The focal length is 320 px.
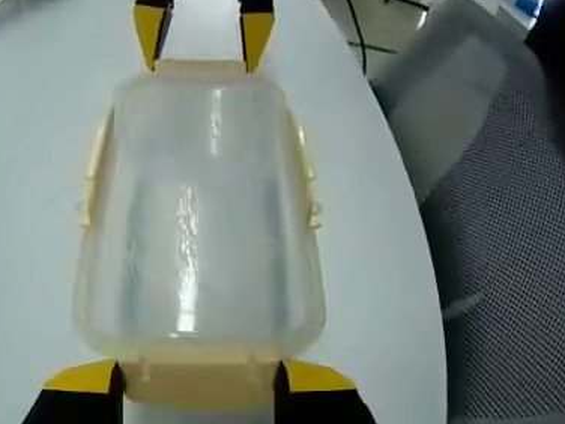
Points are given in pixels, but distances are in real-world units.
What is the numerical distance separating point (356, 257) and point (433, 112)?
19.8 cm

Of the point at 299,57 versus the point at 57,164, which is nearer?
the point at 57,164

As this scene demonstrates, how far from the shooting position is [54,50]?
319mm

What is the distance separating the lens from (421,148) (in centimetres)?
32.7

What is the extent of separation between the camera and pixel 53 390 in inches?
2.60

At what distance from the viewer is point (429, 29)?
0.30 meters

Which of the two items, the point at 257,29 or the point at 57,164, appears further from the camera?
the point at 57,164

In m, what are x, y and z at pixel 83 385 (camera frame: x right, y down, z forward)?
(-0.058, 0.055, 0.073)

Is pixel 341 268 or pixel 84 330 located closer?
pixel 84 330

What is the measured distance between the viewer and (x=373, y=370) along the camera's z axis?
7.83 inches

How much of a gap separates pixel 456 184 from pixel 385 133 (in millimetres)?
92

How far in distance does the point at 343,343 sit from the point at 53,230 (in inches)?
9.17

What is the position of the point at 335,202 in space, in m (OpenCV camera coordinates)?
(0.045, -0.008, 0.263)

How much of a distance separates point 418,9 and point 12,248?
13.450 ft

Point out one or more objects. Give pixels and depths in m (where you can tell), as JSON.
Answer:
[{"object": "grey mesh chair", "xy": [523, 241]}, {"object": "clear container", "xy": [200, 226]}, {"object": "yellow end latch", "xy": [200, 379], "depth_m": 0.104}]

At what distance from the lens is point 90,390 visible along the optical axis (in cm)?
7.2

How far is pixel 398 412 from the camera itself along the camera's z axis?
18.5 centimetres

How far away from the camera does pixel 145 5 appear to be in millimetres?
168
